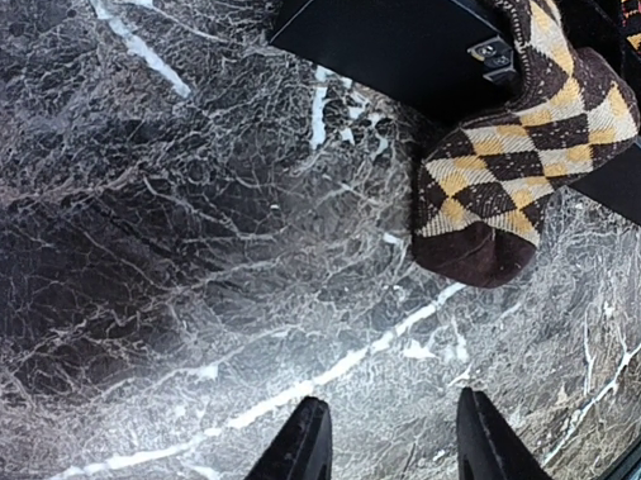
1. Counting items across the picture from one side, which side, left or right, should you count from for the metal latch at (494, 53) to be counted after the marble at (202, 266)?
left
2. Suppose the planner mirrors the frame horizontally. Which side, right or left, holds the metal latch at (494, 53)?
left
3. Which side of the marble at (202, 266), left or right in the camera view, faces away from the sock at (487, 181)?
left
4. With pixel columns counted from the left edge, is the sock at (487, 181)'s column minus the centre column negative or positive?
positive
